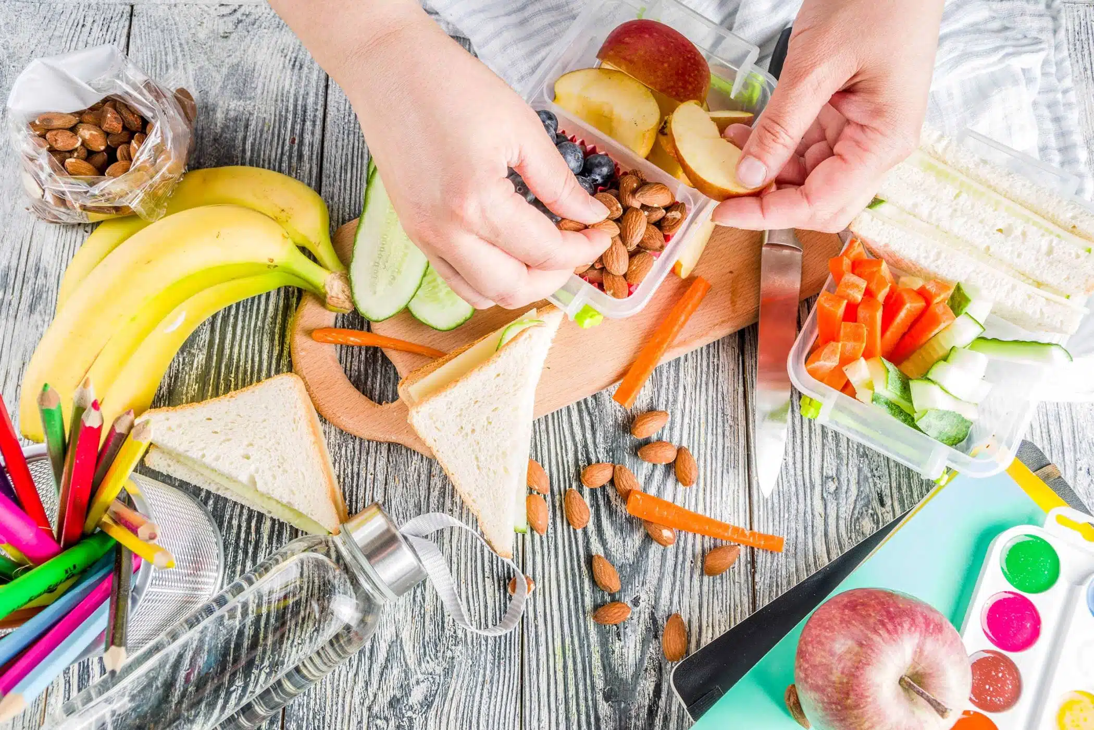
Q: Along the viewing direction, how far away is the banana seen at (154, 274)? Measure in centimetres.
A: roughly 52.1 cm
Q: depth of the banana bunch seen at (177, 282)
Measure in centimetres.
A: roughly 53.1 cm
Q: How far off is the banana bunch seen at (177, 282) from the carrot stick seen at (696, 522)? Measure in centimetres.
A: roughly 34.5 cm
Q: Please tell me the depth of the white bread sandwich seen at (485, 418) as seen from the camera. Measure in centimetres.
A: roughly 56.1 cm
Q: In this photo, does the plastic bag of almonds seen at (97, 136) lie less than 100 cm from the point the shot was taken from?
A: yes
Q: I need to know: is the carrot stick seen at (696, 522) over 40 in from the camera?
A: no
